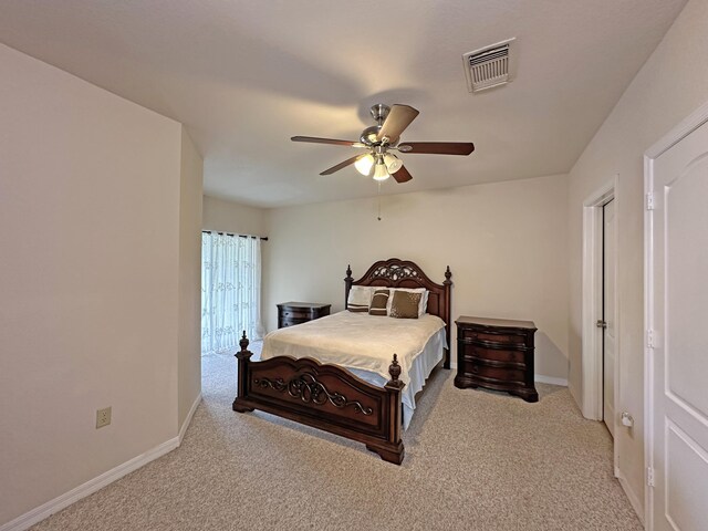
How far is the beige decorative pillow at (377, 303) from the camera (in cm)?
408.4
